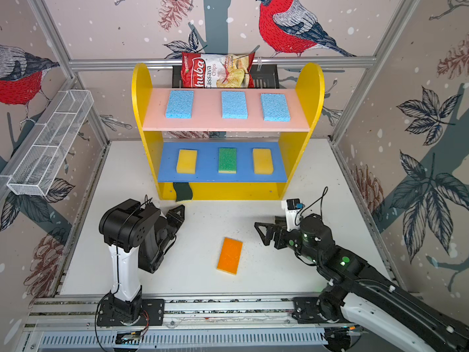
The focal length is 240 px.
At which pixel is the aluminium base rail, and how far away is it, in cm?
(55, 322), 75.6 cm
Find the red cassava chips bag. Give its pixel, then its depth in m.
(198, 70), 0.886 m
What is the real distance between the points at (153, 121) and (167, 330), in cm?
62.6
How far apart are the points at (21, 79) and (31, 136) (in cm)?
18.0
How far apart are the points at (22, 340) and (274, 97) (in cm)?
105.7
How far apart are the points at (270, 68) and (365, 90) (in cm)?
43.7
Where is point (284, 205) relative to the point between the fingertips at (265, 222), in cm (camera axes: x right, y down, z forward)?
3.6, -7.2, -8.0
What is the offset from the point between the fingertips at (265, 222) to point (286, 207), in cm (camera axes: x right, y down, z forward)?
4.1, -6.7, -8.4
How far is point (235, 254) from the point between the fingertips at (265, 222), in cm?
16.5
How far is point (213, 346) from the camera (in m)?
0.694
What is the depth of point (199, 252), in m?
0.871
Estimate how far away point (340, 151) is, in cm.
123.8
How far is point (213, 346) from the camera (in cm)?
69.4
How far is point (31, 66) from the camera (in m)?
0.786
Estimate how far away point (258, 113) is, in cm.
73.7
